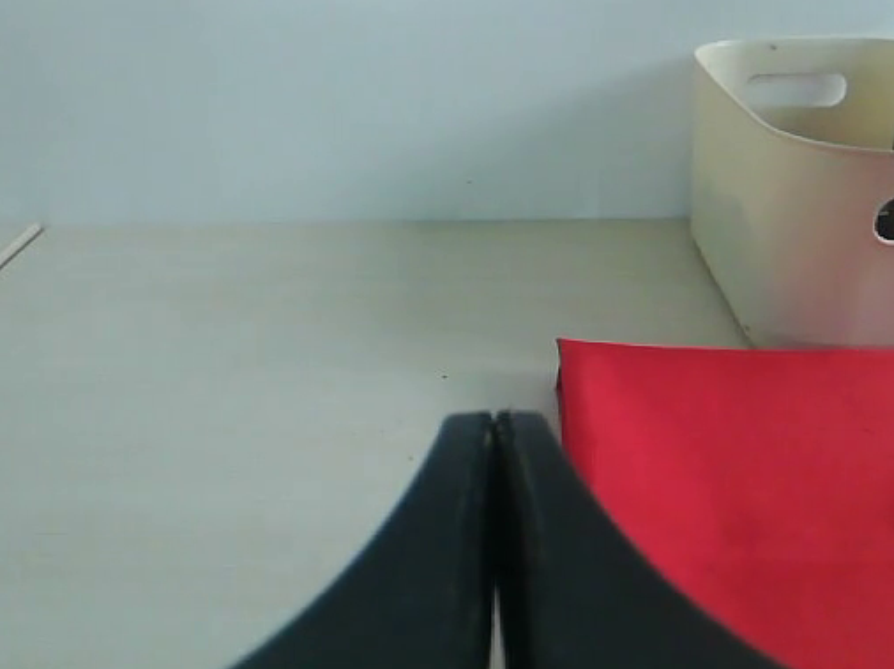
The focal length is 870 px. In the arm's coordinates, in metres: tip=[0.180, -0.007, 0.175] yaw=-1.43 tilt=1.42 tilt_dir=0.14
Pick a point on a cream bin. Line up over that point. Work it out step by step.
Cream bin: pixel (863, 205)
Going straight down, the gripper lands: below the picture
Error right in the picture ≈ 0.183 m
Error up in the picture ≈ 0.295 m
Picture right, in the arm's axes = (cos(yaw), sin(yaw)) = (cos(-1.43), sin(-1.43)) = (0.140, -0.990)
Picture up, in the arm's axes = (-sin(yaw), cos(yaw)) = (0.990, 0.140)
Move = error right × picture right + error up × picture up = 0.183 × (0.140, -0.990) + 0.295 × (0.990, 0.140) = (0.318, -0.140) m
Target = tip + move = (0.180, -0.007) + (0.318, -0.140) = (0.498, -0.147) m
Distance to move = √(0.318² + (-0.140)²) = 0.347 m
Lined up before moving (within 0.02 m)? 0.347 ≥ 0.02, so no
